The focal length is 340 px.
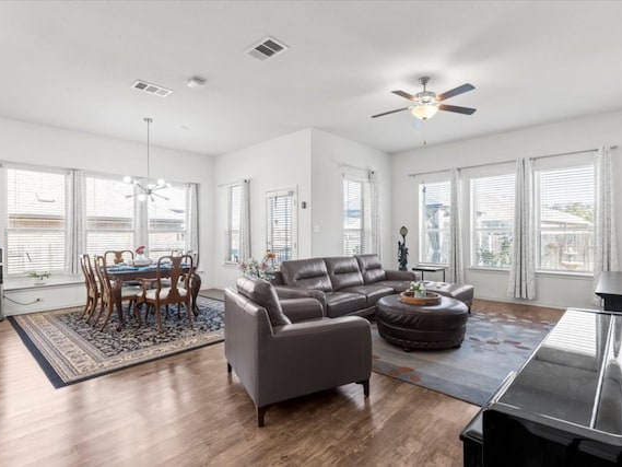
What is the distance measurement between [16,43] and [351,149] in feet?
15.7

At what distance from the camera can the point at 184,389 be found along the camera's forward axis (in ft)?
8.99

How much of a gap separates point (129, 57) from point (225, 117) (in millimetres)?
1834

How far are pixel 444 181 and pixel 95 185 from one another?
6.62m

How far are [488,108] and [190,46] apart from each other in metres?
4.00

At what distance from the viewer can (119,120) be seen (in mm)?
5385

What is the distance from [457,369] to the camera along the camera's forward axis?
3.00 metres

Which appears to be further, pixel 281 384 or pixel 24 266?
pixel 24 266

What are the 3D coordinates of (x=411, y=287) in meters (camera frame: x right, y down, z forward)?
(1.18, 0.63, 3.89)

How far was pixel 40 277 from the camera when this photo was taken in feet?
18.4

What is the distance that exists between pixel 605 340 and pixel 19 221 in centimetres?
726

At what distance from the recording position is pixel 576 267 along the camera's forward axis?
522 centimetres

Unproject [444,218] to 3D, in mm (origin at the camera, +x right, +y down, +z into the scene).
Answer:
(2716, -311, 6715)

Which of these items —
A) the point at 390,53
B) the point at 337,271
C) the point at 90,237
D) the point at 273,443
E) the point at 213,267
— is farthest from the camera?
the point at 213,267

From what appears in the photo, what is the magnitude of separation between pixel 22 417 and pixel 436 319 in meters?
3.41

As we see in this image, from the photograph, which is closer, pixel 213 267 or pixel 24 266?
pixel 24 266

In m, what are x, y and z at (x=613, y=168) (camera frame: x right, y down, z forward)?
(4.48, -0.95, 4.81)

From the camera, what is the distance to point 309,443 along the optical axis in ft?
6.58

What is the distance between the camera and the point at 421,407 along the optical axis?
2385mm

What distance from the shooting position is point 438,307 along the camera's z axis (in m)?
3.45

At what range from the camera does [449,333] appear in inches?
134

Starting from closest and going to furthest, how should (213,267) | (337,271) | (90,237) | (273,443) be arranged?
(273,443)
(337,271)
(90,237)
(213,267)
